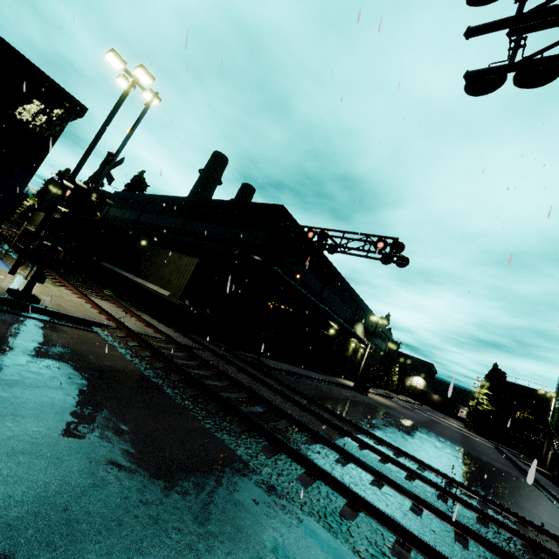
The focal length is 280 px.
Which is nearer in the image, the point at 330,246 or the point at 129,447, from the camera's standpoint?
the point at 129,447

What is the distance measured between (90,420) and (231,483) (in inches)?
92.3

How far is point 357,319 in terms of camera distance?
3975cm

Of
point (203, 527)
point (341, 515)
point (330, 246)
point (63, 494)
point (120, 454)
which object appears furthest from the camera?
point (330, 246)

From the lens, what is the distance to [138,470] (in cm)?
362

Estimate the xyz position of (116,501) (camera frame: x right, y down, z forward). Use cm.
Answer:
(-175, 239, 300)

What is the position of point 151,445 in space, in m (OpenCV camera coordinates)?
(-1.97, 2.55, 4.30)

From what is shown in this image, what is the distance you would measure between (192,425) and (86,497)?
274 centimetres

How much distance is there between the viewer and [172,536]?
2.88 metres

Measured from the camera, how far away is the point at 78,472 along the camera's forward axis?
3156 millimetres

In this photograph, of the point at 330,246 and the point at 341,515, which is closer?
the point at 341,515

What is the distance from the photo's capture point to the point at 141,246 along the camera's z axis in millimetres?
20172

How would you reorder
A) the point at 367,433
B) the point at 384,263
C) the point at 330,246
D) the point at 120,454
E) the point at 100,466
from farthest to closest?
the point at 330,246, the point at 384,263, the point at 367,433, the point at 120,454, the point at 100,466

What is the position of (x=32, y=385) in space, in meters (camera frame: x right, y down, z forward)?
(-3.96, 1.70, 4.48)

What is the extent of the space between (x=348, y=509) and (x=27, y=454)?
456 centimetres

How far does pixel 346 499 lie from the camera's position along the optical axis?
15.7 ft

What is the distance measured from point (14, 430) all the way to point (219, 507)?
2685 millimetres

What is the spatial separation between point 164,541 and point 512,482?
21569 mm

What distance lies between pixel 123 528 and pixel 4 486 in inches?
46.2

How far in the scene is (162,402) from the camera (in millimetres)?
6027

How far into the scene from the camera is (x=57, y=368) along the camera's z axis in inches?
215

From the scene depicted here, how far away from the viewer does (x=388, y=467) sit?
317 inches

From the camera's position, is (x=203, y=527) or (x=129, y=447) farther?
(x=129, y=447)
